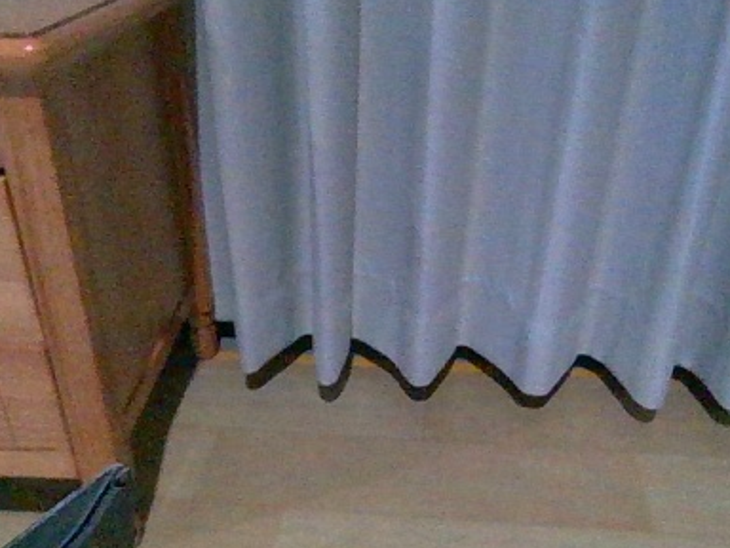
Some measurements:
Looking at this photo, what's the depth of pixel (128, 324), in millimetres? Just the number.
683
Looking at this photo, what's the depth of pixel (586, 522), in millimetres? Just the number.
818
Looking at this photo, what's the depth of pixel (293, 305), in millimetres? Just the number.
966
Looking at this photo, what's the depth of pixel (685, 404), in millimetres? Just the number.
1016
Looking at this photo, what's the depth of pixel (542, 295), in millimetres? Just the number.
892
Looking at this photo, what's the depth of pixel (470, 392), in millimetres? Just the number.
1041
